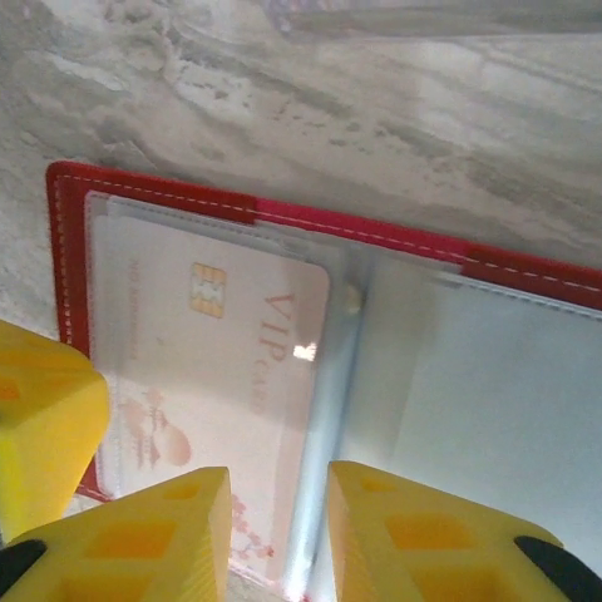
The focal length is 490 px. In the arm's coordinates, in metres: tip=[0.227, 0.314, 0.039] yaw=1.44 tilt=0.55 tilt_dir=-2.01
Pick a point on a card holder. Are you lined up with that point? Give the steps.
Card holder: at (270, 339)
Going straight down, the gripper lands at: (320, 439)
Gap right in the image ≈ -0.013 m
Gap up in the image ≈ 0.021 m
Image right, in the arm's axes = (cos(yaw), sin(yaw)) = (cos(1.44), sin(1.44)) = (0.130, 0.991)
Image up, in the arm's axes = (-sin(yaw), cos(yaw)) = (-0.991, 0.130)
Move = gap right × image right + gap up × image up = -0.013 × (0.130, 0.991) + 0.021 × (-0.991, 0.130) = (-0.023, -0.010) m
Goal = tip + move = (0.227, 0.314) + (-0.023, -0.010) = (0.204, 0.304) m
Distance to move = √((-0.023)² + (-0.010)²) = 0.025 m
Lined up (within 0.02 m)? 0.025 ≥ 0.02, so no
